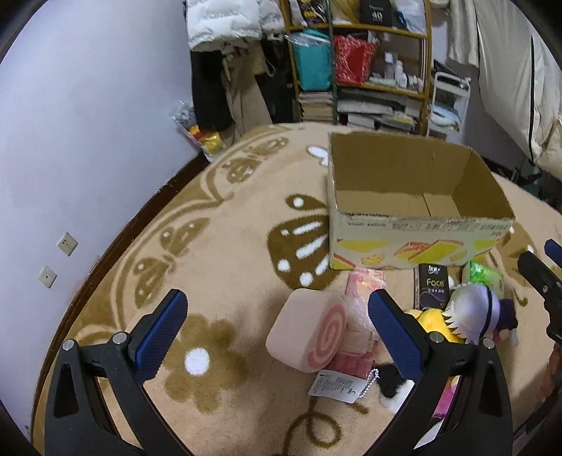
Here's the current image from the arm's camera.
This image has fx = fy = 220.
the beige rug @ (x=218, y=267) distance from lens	288mm
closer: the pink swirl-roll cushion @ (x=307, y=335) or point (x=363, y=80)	the pink swirl-roll cushion @ (x=307, y=335)
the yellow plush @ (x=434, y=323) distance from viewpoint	159mm
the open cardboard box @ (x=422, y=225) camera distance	169mm
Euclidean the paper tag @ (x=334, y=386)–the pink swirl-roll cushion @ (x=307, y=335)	73mm
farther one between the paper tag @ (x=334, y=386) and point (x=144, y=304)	point (x=144, y=304)
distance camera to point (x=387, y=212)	303mm
